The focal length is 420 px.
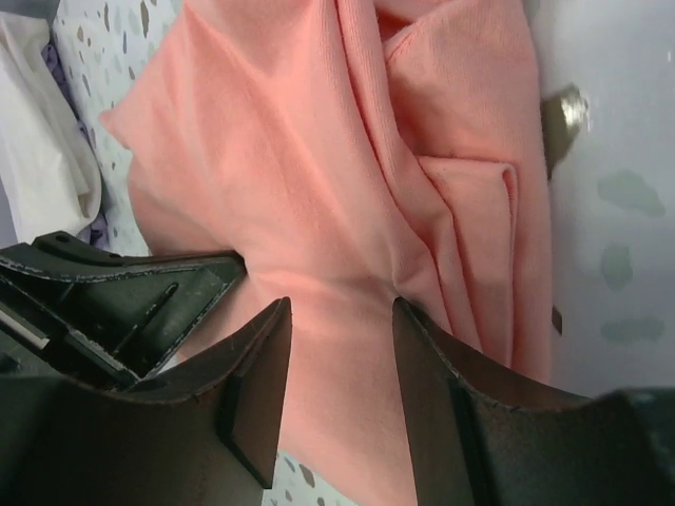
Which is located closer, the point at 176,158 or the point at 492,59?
the point at 492,59

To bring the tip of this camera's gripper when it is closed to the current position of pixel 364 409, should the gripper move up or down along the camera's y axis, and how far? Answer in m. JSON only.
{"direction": "down", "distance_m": 0.043}

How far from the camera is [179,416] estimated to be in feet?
0.170

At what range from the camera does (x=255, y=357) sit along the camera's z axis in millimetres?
91

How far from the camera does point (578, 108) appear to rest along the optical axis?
97 millimetres

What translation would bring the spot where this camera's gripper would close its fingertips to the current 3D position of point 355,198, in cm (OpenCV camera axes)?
(0.5, -3.7, -1.7)

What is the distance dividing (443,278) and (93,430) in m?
0.099

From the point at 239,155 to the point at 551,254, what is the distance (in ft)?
0.404

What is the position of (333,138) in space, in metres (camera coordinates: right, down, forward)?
(-0.004, -0.037, 0.127)

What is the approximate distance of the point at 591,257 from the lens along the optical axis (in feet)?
0.344

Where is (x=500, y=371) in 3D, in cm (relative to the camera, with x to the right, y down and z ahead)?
(3.1, 2.3, 8.4)

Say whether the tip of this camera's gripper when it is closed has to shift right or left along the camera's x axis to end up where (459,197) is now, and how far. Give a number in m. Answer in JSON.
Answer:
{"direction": "right", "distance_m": 0.033}

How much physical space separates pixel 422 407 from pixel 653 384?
59 millimetres

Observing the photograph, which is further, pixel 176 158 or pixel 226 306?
pixel 226 306

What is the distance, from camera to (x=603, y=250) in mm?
102

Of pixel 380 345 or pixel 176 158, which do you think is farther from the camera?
pixel 176 158

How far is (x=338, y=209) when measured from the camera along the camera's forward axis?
5.73 inches

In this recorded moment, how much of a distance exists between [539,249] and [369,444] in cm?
10.5

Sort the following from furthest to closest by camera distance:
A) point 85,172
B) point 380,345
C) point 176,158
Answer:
point 85,172, point 176,158, point 380,345

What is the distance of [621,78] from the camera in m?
0.090

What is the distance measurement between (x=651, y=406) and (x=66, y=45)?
0.511 m

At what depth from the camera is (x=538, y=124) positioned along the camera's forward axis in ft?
0.338

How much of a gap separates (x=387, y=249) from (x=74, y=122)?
43.1cm

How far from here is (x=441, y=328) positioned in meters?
0.114

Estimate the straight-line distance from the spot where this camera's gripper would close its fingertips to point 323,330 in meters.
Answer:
0.033

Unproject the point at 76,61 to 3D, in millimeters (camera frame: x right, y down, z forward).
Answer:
(-252, -185, 383)

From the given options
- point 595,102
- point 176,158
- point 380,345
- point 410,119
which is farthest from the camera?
point 176,158
